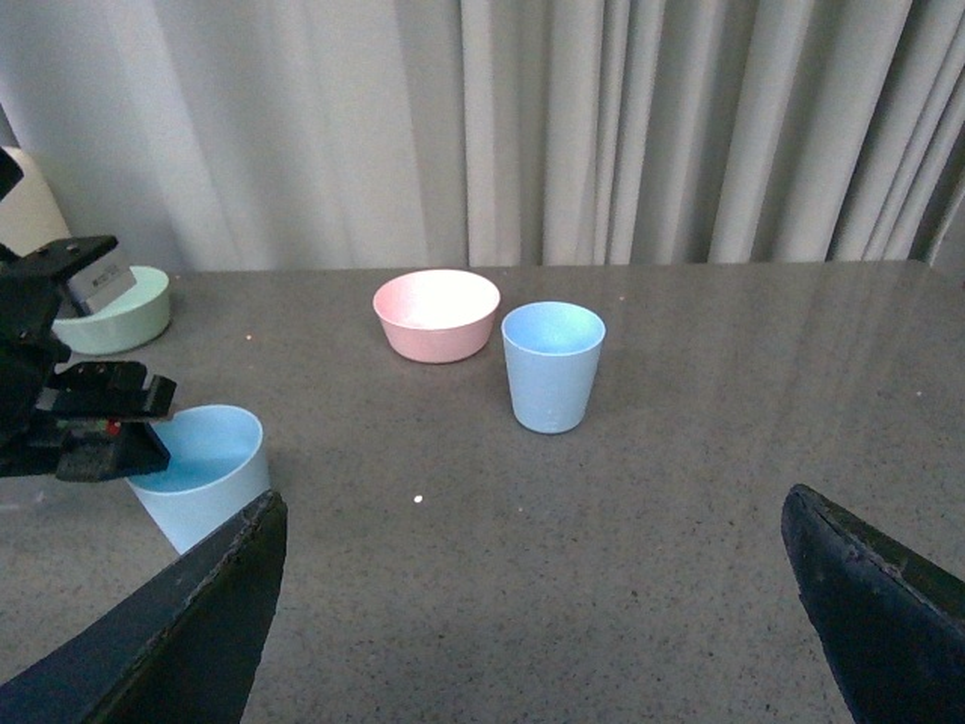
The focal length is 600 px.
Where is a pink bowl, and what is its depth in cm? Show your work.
Position in the image: (438, 312)
Endpoints: (379, 315), (493, 315)
Apparent size = 493 - 379 = 114 px
Real size ≈ 11.2 cm
Distance = focal length × real size / apparent size = 600 × 11.2 / 114 = 58.9 cm
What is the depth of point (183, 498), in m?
0.32
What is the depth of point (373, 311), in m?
0.65
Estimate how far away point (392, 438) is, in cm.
47.2
